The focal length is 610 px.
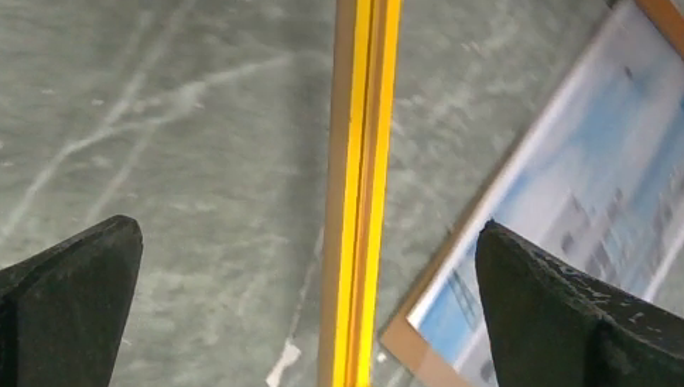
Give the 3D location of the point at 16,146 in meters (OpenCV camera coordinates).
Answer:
(-0.147, -0.021, 0.270)

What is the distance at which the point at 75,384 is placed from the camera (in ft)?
0.376

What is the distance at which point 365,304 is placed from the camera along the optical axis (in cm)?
32.1

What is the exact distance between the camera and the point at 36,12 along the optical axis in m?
0.262

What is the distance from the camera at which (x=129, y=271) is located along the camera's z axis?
14.3 cm

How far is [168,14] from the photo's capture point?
29.8cm

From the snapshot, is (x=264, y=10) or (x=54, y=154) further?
(x=264, y=10)

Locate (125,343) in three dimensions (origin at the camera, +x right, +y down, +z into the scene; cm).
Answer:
(-11.4, 7.9, 32.2)

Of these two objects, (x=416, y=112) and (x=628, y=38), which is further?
(x=628, y=38)

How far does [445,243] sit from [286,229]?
14.0 centimetres

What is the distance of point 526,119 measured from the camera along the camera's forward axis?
48.2 cm

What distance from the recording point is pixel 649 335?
0.264 ft

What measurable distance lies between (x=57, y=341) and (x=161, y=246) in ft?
0.727

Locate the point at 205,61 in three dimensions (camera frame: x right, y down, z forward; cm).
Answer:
(-7.2, -6.9, 31.5)

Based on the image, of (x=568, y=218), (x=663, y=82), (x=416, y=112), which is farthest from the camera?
(x=663, y=82)

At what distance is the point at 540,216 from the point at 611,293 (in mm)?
429

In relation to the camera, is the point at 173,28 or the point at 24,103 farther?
the point at 173,28

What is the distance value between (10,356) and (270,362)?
0.303 meters

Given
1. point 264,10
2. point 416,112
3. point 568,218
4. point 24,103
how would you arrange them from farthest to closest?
1. point 568,218
2. point 416,112
3. point 264,10
4. point 24,103

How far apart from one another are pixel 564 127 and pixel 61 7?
1.290ft

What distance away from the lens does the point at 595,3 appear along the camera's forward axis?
504 millimetres

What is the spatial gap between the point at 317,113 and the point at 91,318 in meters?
0.256

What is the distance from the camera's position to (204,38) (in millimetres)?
312
